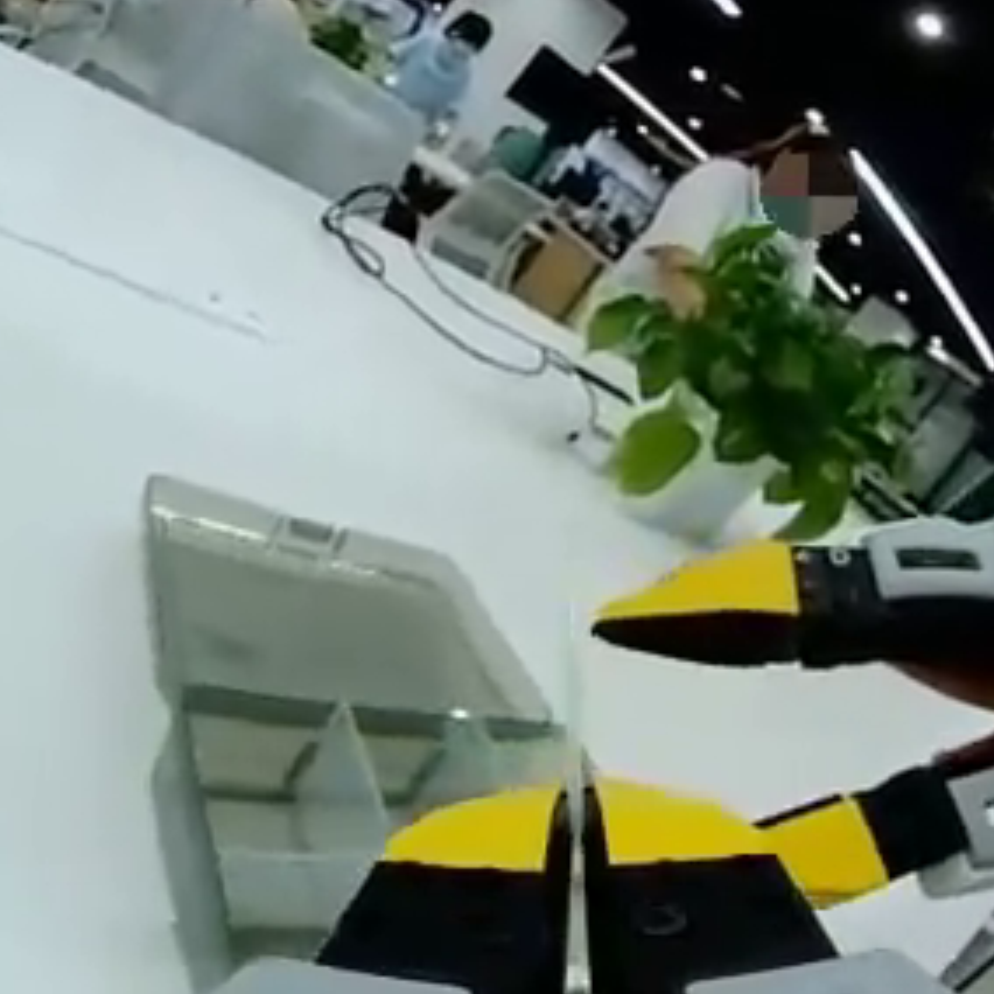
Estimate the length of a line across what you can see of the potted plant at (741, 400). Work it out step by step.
Physical size ≈ 29.5 cm
Edges: (629, 297), (848, 498)
Apparent size = sqrt((848 - 629)^2 + (498 - 297)^2) = 297 px
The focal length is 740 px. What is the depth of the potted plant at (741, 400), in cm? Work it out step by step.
Depth = focal length * physical size / apparent size = 740 * 29.5 / 297 = 73.5 cm
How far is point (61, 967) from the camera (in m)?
0.122
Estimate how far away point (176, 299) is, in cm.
47.3
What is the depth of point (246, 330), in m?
0.510
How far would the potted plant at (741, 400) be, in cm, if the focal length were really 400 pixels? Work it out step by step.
Depth = focal length * physical size / apparent size = 400 * 29.5 / 297 = 39.7 cm
